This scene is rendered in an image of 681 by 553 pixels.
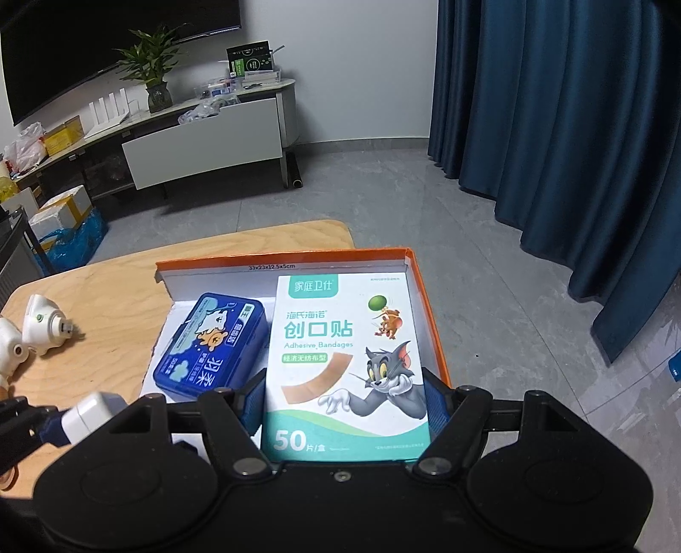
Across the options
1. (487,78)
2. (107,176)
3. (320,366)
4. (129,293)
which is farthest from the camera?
(107,176)

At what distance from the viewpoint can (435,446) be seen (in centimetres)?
6.2

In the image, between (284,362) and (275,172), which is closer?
(284,362)

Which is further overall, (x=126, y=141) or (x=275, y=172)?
(x=275, y=172)

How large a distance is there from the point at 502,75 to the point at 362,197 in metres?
0.750

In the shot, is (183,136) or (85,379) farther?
(183,136)

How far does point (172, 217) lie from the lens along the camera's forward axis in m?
1.165

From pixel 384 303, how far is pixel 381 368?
0.033 meters

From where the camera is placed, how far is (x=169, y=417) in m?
0.080

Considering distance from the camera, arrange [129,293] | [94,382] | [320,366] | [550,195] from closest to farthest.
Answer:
[320,366] → [94,382] → [129,293] → [550,195]

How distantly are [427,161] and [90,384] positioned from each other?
5.390 ft

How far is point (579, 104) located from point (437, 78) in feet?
2.669

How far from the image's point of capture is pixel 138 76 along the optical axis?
0.849m

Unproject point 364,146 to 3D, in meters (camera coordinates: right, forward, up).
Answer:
(0.117, 1.536, 0.811)

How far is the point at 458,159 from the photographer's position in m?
1.264

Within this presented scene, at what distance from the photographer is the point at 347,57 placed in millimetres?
1175

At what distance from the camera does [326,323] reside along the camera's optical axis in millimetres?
136

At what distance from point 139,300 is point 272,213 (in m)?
0.904

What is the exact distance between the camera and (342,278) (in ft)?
0.497

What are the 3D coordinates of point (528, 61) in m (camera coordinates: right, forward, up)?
(0.594, 0.662, 0.762)

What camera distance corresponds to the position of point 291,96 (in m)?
1.073

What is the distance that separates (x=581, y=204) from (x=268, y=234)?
3.054ft

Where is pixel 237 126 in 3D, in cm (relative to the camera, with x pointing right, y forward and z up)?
(-36.0, 93.5, 59.9)
